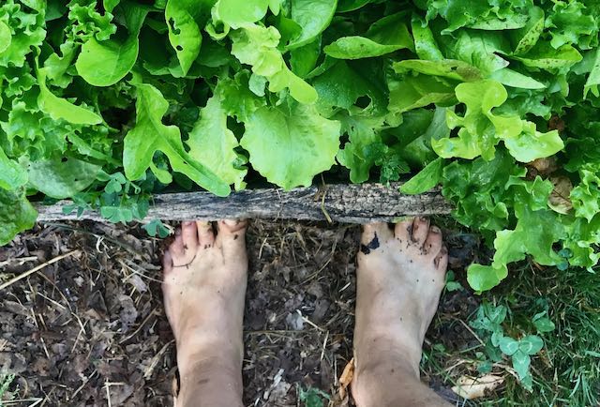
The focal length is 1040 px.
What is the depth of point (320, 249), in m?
1.335
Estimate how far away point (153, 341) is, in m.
1.336
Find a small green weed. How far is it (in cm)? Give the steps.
Position in the image: (506, 342)
Endpoints: (479, 307), (532, 383)
Span in the image = sqrt((532 - 479)^2 + (383 - 307)^2) = 93 px
Actual span ≈ 11.8 cm
Depth = focal length * actual span / span in the image = 1040 * 11.8 / 93 = 132.0 cm
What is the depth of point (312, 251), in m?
1.334
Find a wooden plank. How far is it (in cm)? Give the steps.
Position in the image: (284, 205)
Endpoints: (37, 208), (447, 203)
Span in the image = sqrt((447 - 37)^2 + (208 - 203)^2) = 410 px
Actual span ≈ 47.9 cm
Depth = focal length * actual span / span in the image = 1040 * 47.9 / 410 = 121.5 cm
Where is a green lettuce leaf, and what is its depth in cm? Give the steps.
Position in the image: (163, 143)
Endpoints: (136, 85), (218, 195)
Span in the image = sqrt((218 - 136)^2 + (195 - 85)^2) = 137 px
Actual span ≈ 12.9 cm
Depth = focal length * actual span / span in the image = 1040 * 12.9 / 137 = 97.9 cm
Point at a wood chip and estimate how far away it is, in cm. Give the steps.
Position in the image: (476, 385)
Endpoints: (452, 390), (503, 380)
Span in the image = sqrt((503 - 452)^2 + (390 - 380)^2) = 52 px
Actual span ≈ 6.8 cm
Depth = focal length * actual span / span in the image = 1040 * 6.8 / 52 = 136.0 cm
